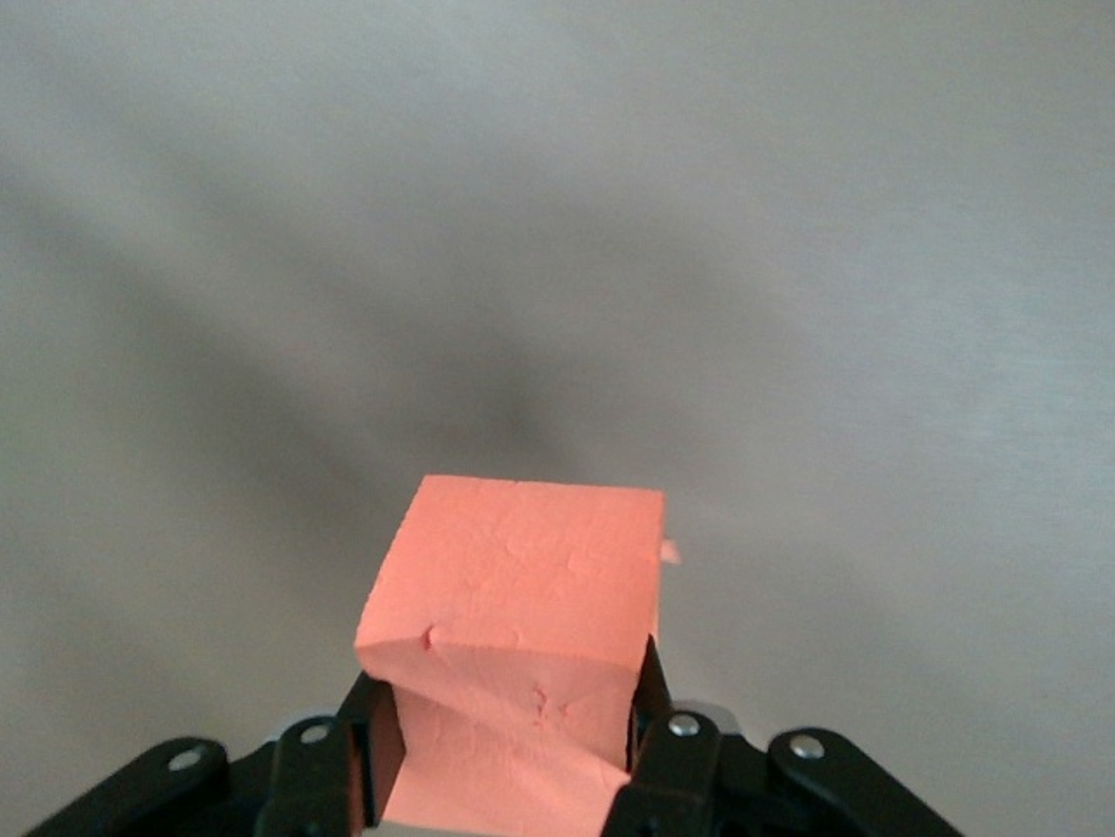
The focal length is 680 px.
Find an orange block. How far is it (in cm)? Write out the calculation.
Pixel: (509, 619)
Edge pixels: (355, 647), (640, 667)
Apparent size = sqrt((640 - 355)**2 + (667 - 647)**2) = 286 px
True size ~ 5.3 cm
Depth = focal length * true size / apparent size = 680 * 5.3 / 286 = 12.6 cm
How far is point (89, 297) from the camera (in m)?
0.388
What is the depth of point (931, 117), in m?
0.254
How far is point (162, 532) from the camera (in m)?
0.405
